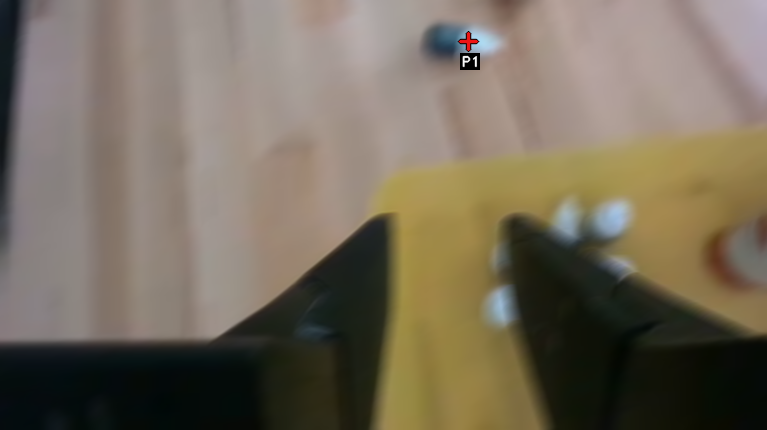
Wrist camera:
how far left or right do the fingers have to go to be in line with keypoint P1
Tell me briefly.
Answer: 2.6 cm right, roughly.
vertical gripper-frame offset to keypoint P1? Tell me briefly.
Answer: Looks like 1.7 cm up.
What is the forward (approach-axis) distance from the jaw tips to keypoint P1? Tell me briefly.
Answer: Around 22.3 cm forward.
